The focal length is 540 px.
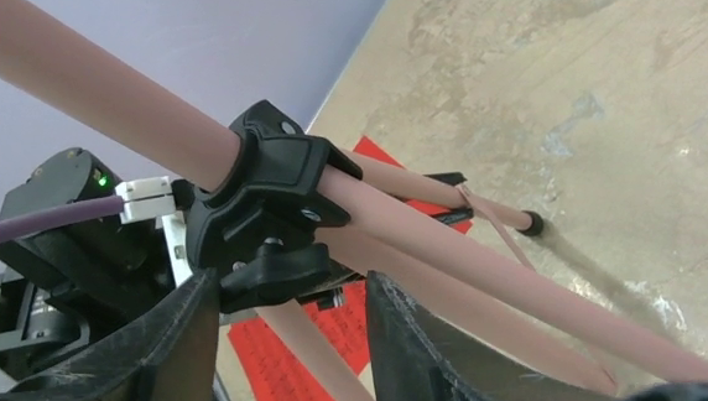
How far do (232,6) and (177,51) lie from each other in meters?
0.09

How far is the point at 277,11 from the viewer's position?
715 millimetres

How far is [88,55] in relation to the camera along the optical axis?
5.27 inches

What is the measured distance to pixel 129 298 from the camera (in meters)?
0.28

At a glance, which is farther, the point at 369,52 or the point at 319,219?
the point at 369,52

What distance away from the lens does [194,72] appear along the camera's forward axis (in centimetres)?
69.0

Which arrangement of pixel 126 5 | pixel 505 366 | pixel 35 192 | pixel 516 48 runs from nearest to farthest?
pixel 505 366 < pixel 35 192 < pixel 516 48 < pixel 126 5

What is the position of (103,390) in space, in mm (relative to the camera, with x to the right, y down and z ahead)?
(-30, 23, 62)

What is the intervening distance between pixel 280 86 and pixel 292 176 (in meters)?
0.63

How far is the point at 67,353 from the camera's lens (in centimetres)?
28.7

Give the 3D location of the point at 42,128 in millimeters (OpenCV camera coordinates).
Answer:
(-381, -89, 621)

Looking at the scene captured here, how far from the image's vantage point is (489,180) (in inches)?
19.41

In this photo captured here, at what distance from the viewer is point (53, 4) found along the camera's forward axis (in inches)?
22.82

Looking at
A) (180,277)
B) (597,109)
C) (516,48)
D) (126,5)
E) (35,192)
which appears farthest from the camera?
(126,5)

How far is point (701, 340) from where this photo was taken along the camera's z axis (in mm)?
337

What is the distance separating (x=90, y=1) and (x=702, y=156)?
24.11 inches

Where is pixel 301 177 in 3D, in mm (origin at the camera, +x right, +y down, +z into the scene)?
(-15, -6, 149)

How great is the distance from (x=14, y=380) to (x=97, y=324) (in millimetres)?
70

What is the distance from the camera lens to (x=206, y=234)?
0.16 m

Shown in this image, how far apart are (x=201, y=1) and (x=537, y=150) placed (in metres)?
0.45

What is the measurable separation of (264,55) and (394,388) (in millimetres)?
681

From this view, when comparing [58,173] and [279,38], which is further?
[279,38]

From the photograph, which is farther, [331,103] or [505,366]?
[331,103]
